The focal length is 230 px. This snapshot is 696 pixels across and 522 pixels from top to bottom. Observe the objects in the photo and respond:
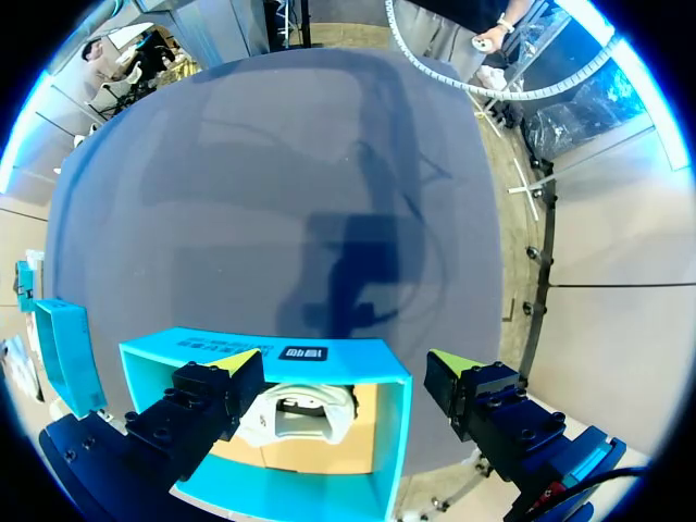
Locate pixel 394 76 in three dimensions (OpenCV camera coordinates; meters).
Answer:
(0.105, -0.415, 0.370)

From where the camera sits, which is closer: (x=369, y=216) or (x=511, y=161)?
(x=369, y=216)

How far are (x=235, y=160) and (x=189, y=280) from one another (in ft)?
0.733

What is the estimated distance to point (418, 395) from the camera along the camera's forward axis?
33.4 cm

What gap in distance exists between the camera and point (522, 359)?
1149 mm

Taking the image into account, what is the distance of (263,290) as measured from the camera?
0.333 metres

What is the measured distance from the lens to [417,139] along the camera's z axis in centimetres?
36.0

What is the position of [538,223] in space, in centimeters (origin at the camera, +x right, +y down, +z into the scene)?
(138.6, -30.7, 120.7)

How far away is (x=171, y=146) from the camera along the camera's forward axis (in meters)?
0.339

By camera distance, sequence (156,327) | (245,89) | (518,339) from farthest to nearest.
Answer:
(518,339) → (245,89) → (156,327)

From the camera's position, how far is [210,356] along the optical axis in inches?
8.60

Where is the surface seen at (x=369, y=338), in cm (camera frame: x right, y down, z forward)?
(3.4, 11.0, 33.6)

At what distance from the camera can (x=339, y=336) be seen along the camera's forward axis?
335mm

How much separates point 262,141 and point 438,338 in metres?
0.453

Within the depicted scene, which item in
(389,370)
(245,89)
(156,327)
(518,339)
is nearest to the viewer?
(389,370)

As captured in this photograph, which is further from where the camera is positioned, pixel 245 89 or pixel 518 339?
pixel 518 339

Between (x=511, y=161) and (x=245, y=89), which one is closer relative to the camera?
(x=245, y=89)

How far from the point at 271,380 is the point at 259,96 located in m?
0.497

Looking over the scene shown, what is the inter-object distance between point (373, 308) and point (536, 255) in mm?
1460

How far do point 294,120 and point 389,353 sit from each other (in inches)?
16.26

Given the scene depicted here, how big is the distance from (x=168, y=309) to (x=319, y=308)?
28.6cm

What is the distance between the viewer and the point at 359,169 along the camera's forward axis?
13.83 inches

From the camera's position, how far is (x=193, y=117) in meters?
0.345
